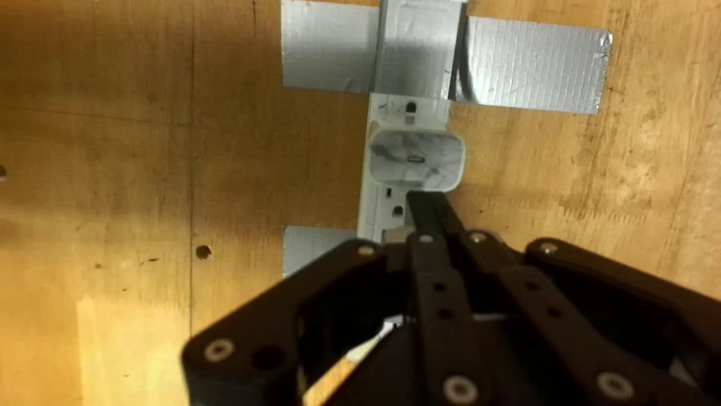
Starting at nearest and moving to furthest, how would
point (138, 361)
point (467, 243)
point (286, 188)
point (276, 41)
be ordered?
point (467, 243)
point (276, 41)
point (286, 188)
point (138, 361)

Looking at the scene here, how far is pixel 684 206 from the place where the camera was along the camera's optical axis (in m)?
0.264

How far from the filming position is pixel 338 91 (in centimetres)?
24.6

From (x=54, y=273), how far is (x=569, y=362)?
1.027 feet

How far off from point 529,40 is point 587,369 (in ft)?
0.711

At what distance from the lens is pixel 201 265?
0.272 meters

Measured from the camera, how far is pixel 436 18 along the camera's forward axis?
0.211 metres

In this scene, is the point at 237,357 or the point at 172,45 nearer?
the point at 237,357

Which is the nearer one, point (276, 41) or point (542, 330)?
point (542, 330)

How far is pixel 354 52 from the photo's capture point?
241mm

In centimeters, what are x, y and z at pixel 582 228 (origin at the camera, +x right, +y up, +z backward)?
(14.2, -1.5, -26.7)

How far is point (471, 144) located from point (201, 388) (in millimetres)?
216

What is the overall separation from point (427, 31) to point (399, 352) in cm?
17.7

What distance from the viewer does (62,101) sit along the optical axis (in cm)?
24.7

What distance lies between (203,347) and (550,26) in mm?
247

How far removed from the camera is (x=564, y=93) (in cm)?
24.7

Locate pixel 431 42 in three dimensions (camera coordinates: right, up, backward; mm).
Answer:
(36, 84, -214)

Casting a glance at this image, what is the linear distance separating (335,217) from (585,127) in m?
0.163

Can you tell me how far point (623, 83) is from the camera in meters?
0.246

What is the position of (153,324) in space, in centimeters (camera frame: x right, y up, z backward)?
(-14.3, -8.2, -28.2)

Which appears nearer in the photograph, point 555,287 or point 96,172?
point 555,287

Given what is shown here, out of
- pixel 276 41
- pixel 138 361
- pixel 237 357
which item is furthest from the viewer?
pixel 138 361

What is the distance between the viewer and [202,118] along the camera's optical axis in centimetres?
25.0
